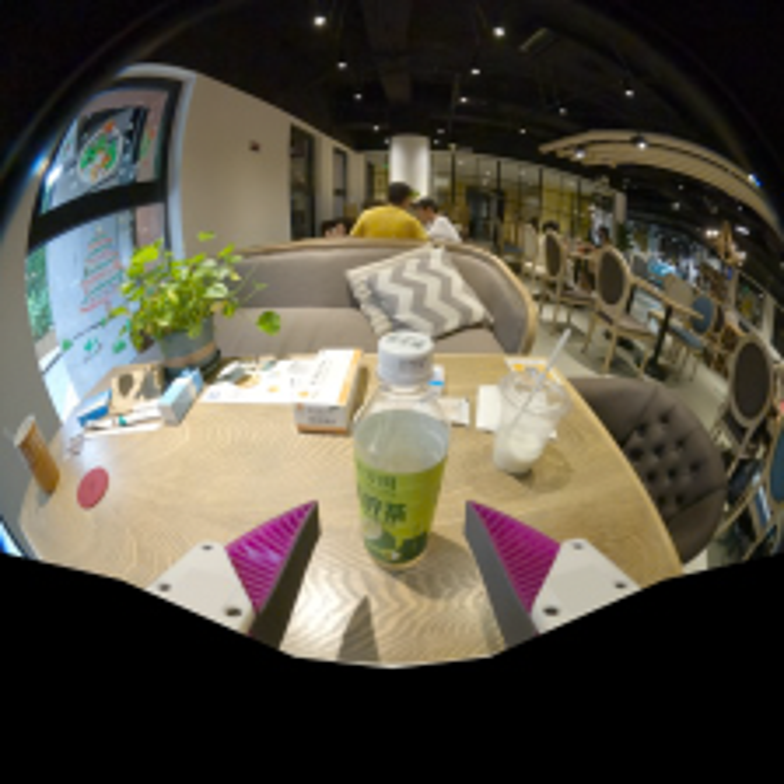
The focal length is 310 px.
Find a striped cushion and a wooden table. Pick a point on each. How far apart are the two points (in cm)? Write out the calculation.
Striped cushion: pixel (421, 295), depth ≈ 118.8 cm
Wooden table: pixel (211, 491), depth ≈ 31.7 cm
Difference across the image ≈ 61.0 cm
Depth difference = 118.8 − 31.7 = 87.1 cm
Straight-line distance = √(difference across the image² + depth difference²) = √(61.0² + 87.1²) = 106.3 cm
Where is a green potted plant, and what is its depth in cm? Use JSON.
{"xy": [173, 302], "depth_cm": 40.7}
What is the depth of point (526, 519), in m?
0.301
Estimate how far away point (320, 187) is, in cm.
382.5
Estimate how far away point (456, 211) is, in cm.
539.5
